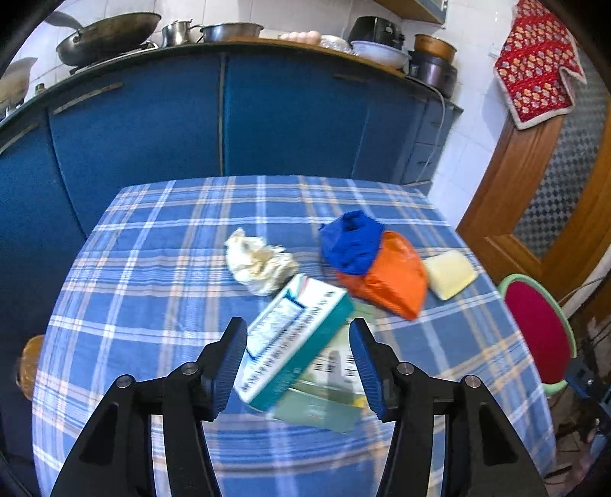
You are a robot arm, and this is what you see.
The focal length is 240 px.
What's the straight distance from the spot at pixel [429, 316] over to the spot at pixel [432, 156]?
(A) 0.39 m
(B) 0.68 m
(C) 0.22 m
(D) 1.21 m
(D)
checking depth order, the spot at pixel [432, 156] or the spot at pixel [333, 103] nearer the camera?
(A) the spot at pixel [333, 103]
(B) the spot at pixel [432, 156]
(A)
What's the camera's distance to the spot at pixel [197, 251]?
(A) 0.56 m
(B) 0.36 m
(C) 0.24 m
(C)
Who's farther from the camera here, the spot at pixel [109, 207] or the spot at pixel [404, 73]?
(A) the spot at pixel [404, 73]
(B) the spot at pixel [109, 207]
(A)
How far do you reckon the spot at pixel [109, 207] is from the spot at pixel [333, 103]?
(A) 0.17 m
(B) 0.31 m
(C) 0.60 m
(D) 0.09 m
(C)
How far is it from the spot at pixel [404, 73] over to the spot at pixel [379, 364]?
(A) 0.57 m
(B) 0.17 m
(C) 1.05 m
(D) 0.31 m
(C)
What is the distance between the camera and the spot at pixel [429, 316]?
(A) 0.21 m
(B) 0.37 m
(A)
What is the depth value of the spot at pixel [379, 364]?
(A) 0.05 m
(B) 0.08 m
(B)
